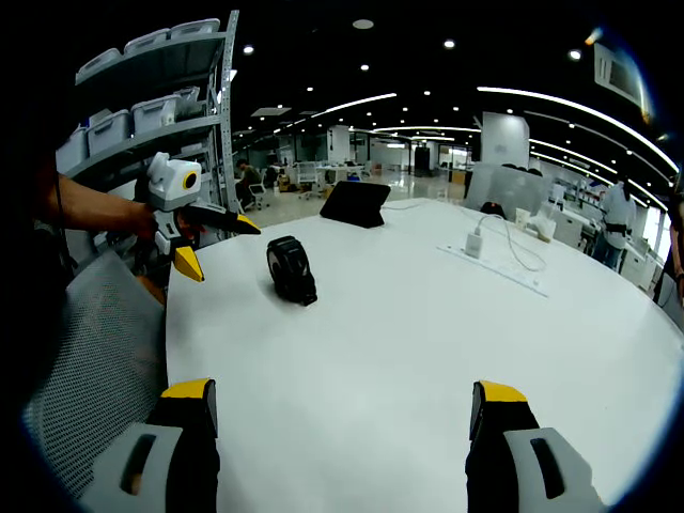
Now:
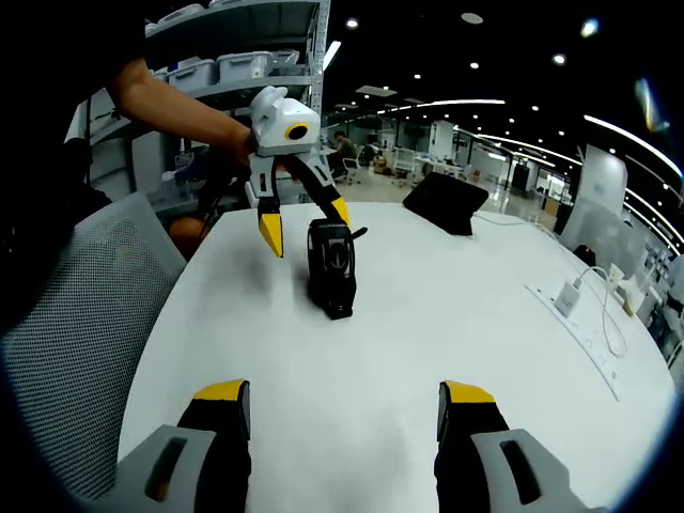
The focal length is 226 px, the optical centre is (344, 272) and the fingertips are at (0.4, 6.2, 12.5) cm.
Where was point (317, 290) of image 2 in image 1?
[289, 289]
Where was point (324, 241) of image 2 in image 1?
[285, 252]
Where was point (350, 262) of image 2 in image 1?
[306, 262]
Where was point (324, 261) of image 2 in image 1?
[289, 266]
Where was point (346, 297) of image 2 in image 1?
[310, 288]
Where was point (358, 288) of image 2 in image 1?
[313, 283]
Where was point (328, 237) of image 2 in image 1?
[287, 250]
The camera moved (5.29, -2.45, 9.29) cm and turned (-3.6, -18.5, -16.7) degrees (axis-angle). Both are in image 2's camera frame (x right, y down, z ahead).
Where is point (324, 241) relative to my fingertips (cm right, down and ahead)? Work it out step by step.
Same point in image 1: (285, 252)
Lens distortion: small
With the camera's turn undone = (285, 252) rotated by (3.6, 18.5, 16.7) degrees = (368, 233)
Disparity in x = 368 - 324 = 44 px
Pixels from centre = 368 - 344 = 24 px
Depth = (focal length * move right - pixels from centre * move ahead) / disparity = (226 * 5.29 - 24 * 9.29) / 44 = (1195.54 - 222.96) / 44 = 972.58 / 44 = 22.1 cm
Right of the camera: about -2.0 cm
Down from the camera: about -3.2 cm
From the fingertips = (right, down, depth) - fingertips = (-2.0, -3.2, 22.1) - (0.4, 6.2, 12.5) = (-2.4, -9.4, 9.6) cm
If I closed now, would that point be between the fingertips? no
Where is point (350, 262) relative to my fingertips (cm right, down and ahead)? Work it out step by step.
Same point in image 1: (306, 262)
Lens distortion: small
With the camera's turn undone = (306, 262) rotated by (3.6, 18.5, 16.7) degrees = (385, 248)
Disparity in x = 385 - 350 = 35 px
Pixels from centre = 385 - 344 = 41 px
Depth = (focal length * move right - pixels from centre * move ahead) / disparity = (226 * 5.29 - 41 * 9.29) / 35 = (1195.54 - 380.89) / 35 = 814.65 / 35 = 23.3 cm
Right of the camera = (x - centre x) * depth / focal length = (350 - 344) * 23.3 / 226 = 0.6 cm
Down from the camera = (y - centre y) * depth / focal length = (262 - 272) * 23.3 / 226 = -1.0 cm
From the fingertips = (right, down, depth) - fingertips = (0.6, -1.0, 23.3) - (0.4, 6.2, 12.5) = (0.2, -7.2, 10.8) cm
If I closed now, would that point be between the fingertips? no
